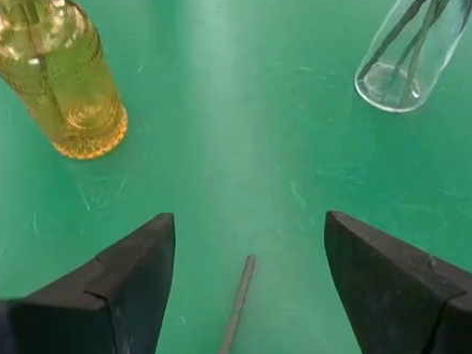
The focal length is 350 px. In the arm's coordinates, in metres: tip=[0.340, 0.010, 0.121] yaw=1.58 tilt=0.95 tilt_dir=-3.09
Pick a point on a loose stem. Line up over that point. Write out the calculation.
Loose stem: at (238, 308)
Spot straight below the gripper: (242, 314)
Offset right in the image ≈ -0.003 m
Offset up in the image ≈ 0.003 m
Image right, in the arm's axes = (cos(yaw), sin(yaw)) = (cos(1.58), sin(1.58)) = (-0.009, 1.000)
Image up, in the arm's axes = (-sin(yaw), cos(yaw)) = (-1.000, -0.009)
Move = offset right * image right + offset up * image up = -0.003 * (-0.009, 1.000) + 0.003 * (-1.000, -0.009) = (-0.003, -0.003) m
New position = tip + move = (0.340, 0.010) + (-0.003, -0.003) = (0.337, 0.007) m
Length of the move = sqrt((-0.003)^2 + (-0.003)^2) = 0.004 m
Lined up to begin with (within 0.02 m)? 0.004 < 0.02, so yes
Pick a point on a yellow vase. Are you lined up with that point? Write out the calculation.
Yellow vase: at (59, 79)
Spot straight below the gripper: (242, 314)
Offset right in the image ≈ -0.103 m
Offset up in the image ≈ 0.115 m
Image right, in the arm's axes = (cos(yaw), sin(yaw)) = (cos(1.58), sin(1.58)) = (-0.009, 1.000)
Image up, in the arm's axes = (-sin(yaw), cos(yaw)) = (-1.000, -0.009)
Move = offset right * image right + offset up * image up = -0.103 * (-0.009, 1.000) + 0.115 * (-1.000, -0.009) = (-0.114, -0.104) m
New position = tip + move = (0.340, 0.010) + (-0.114, -0.104) = (0.226, -0.094) m
Length of the move = sqrt((-0.114)^2 + (-0.104)^2) = 0.154 m
Lined up (within 0.02 m)? 0.154 >= 0.02, so no
